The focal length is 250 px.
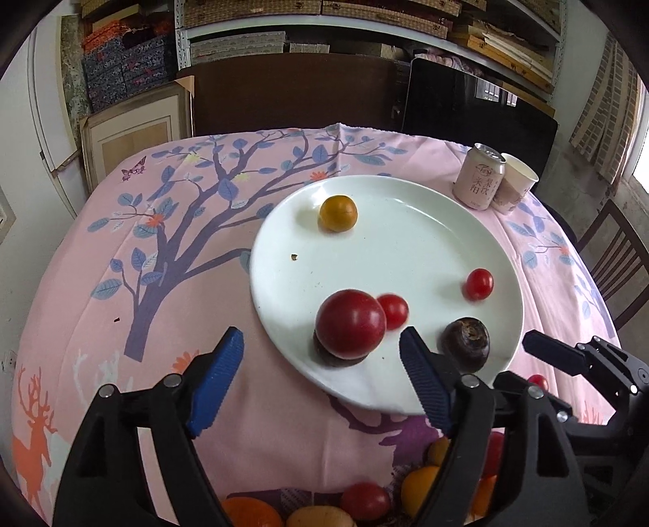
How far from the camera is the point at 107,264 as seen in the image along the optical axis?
211 mm

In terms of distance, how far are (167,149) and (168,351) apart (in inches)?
15.84

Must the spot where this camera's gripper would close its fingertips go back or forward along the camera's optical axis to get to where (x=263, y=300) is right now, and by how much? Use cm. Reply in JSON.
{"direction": "forward", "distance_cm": 3.8}

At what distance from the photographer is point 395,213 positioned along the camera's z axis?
276mm

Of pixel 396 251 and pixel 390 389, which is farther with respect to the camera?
pixel 396 251

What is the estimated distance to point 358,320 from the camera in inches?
5.17

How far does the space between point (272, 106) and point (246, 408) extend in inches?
39.92

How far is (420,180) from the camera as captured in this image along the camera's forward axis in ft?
1.136

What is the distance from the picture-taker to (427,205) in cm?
27.4

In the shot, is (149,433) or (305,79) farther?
(305,79)

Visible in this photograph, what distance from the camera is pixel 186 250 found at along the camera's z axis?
0.770ft

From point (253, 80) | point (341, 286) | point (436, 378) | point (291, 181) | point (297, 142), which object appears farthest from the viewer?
point (253, 80)

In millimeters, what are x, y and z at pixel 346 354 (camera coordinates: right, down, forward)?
(14, 50, 136)

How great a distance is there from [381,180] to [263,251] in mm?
171

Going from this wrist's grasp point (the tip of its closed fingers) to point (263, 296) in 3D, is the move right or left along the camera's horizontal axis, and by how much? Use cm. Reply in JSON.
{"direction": "left", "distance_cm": 4.1}

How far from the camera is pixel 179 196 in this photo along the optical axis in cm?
28.9

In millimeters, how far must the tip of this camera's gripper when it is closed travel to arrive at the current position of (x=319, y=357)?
38

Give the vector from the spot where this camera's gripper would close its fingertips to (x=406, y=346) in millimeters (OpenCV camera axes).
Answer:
(39, 2, -25)

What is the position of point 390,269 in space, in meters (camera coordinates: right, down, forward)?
(0.066, 0.002, 0.230)

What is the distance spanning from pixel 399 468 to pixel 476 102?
258.2 cm

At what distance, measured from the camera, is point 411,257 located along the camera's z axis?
0.240 m

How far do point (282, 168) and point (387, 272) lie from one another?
22.1 cm

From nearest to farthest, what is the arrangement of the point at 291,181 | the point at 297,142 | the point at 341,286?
the point at 341,286, the point at 291,181, the point at 297,142

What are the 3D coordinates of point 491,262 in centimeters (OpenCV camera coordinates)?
(18.2, -0.5, 22.3)

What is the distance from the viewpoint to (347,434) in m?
0.142

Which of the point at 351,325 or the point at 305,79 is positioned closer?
the point at 351,325

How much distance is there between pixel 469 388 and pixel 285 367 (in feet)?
0.436
